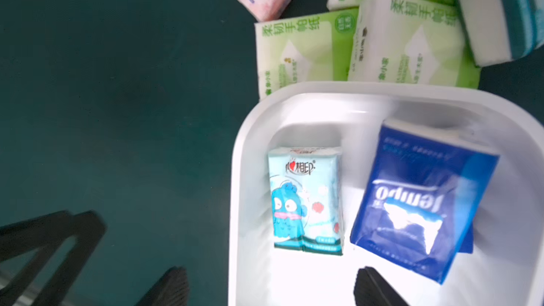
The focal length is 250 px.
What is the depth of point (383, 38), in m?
0.134
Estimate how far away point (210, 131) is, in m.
0.235
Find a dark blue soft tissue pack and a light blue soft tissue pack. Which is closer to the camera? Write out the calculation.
Dark blue soft tissue pack: at (417, 203), depth ≈ 13.7 cm
Light blue soft tissue pack: at (305, 200), depth ≈ 17.6 cm
Compare the depths: 13.7 < 17.6
Answer: dark blue soft tissue pack
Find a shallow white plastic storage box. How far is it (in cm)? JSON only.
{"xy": [535, 165], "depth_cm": 11.7}
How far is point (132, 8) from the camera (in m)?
0.241
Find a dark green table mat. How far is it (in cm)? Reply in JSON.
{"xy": [94, 81], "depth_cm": 26.8}
